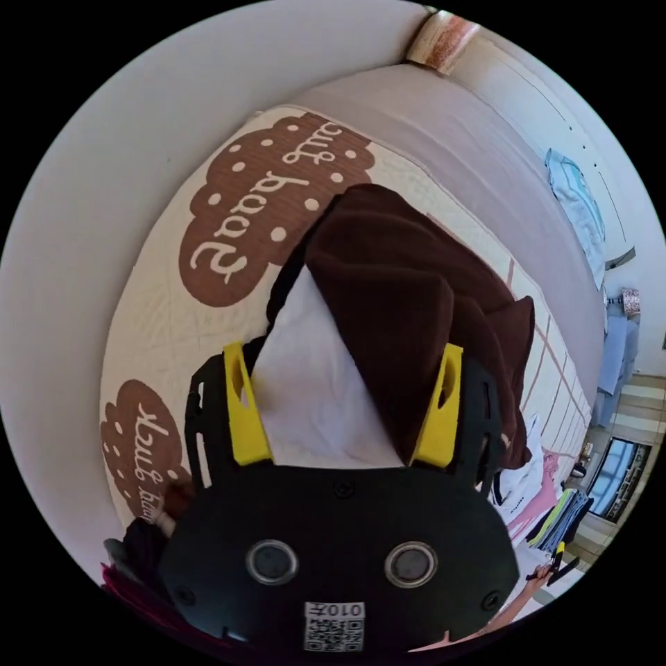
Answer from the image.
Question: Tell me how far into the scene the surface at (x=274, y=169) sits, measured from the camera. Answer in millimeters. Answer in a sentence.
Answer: Its depth is about 160 mm.

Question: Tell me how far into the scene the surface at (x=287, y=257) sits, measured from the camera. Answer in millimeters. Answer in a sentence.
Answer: Its depth is about 157 mm.

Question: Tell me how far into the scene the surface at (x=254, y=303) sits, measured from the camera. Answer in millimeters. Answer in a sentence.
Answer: Its depth is about 151 mm.

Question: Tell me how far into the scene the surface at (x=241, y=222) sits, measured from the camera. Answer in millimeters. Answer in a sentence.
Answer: Its depth is about 151 mm.

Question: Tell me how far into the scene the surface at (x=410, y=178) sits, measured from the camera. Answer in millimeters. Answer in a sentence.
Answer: Its depth is about 189 mm.

